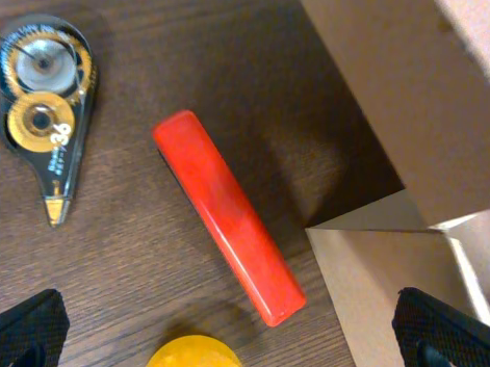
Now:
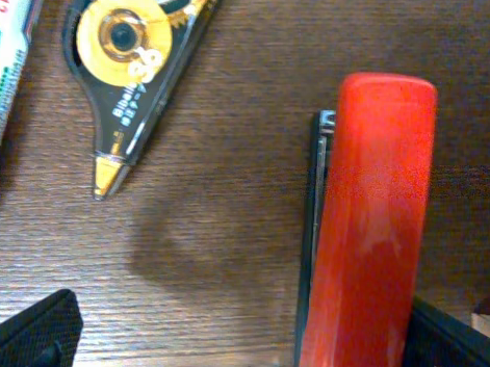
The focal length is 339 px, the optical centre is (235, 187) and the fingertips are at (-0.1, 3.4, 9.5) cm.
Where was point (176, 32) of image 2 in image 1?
[75, 109]
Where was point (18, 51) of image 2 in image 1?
out of view
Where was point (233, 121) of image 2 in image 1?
[128, 153]
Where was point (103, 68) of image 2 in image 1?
[33, 143]
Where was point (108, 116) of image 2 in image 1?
[45, 172]
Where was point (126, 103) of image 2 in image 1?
[55, 160]
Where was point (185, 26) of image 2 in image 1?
[80, 103]
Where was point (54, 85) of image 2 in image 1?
out of view
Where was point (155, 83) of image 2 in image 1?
[71, 144]
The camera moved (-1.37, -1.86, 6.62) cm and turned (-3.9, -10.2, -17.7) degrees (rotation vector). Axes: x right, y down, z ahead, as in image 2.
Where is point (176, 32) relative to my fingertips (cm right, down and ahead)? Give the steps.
Match in image 1: (75, 109)
Lens distortion: small
Corrected for the turn = (75, 109) rotated by (3.9, 10.2, 17.7) degrees = (173, 55)
Parallax in y = 55 - 32 = 23 px
Pixels from centre = 55 - 187 = -132 px
Depth = (focal length · move down - pixels from centre · move ahead) / parallax = (339 · (-1.86) - (-132) · 6.62) / 23 = (-630.54 - (-873.84)) / 23 = 243.3 / 23 = 10.6 cm
Right of the camera = (x - centre x) · depth / focal length = (176 - 235) · 10.6 / 339 = -1.8 cm
Down from the camera = (y - centre y) · depth / focal length = (32 - 187) · 10.6 / 339 = -4.8 cm
From the fingertips = (right, down, depth) - fingertips = (-1.8, -4.8, 10.6) - (-0.1, 3.4, 9.5) = (-1.7, -8.2, 1.1) cm
Between the fingers? no
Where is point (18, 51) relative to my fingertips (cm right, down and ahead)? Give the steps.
Match in image 1: out of view, so can't triangulate
Estimated depth ≈ 10.7 cm
Right of the camera = (x - centre x) · depth / focal length = (18 - 235) · 10.7 / 339 = -6.8 cm
Down from the camera = (y - centre y) · depth / focal length = (51 - 187) · 10.7 / 339 = -4.3 cm
From the fingertips = (right, down, depth) - fingertips = (-6.8, -4.3, 10.7) - (-0.1, 3.4, 9.5) = (-6.7, -7.7, 1.2) cm
Between the fingers? no
